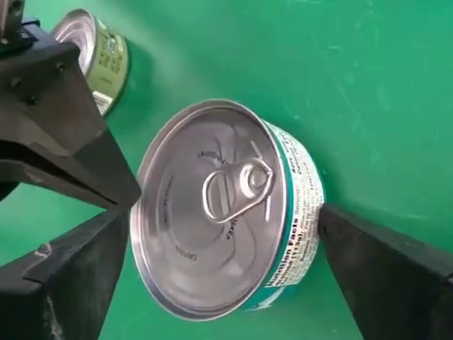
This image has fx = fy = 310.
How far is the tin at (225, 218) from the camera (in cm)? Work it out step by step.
Real span ~ 7.9 cm
Opposite edges: (212, 319), (241, 105)
Span in the image = sqrt((241 - 212)**2 + (319 - 105)**2) = 216 px
Distance = focal length * real span / span in the image = 310 * 7.9 / 216 = 11.3 cm
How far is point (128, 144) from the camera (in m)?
0.210
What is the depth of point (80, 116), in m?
0.141
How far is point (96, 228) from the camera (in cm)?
8.4
